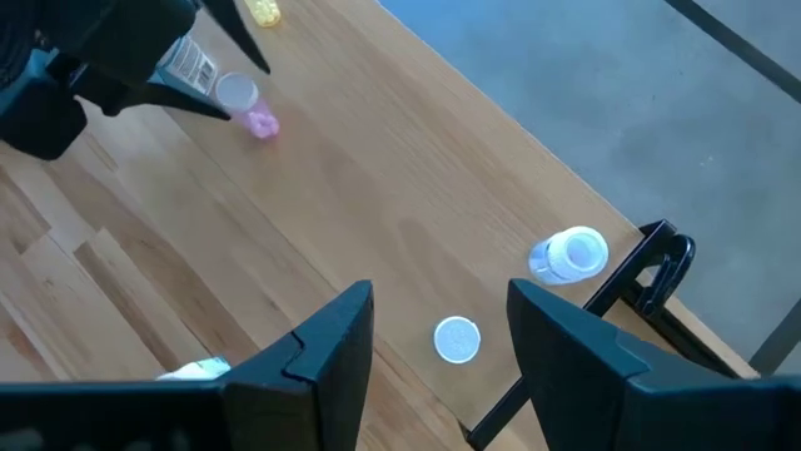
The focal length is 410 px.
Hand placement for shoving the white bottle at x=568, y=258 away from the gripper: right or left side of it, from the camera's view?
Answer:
Left.
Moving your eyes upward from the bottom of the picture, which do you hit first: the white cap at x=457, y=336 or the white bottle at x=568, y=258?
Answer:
The white cap.
